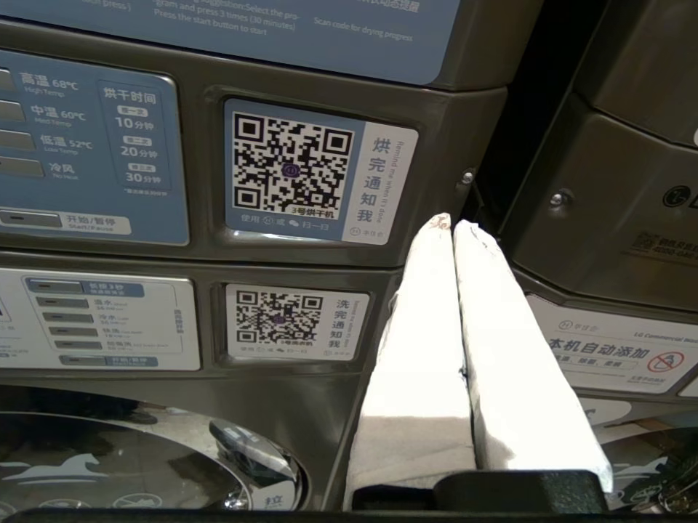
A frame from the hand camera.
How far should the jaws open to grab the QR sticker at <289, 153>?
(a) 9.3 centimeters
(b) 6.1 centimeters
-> (b)
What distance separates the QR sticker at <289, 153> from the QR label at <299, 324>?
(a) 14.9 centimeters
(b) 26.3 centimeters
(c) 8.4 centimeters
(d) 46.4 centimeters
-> (a)
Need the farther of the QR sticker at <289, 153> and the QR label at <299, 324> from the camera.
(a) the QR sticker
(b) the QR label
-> (b)
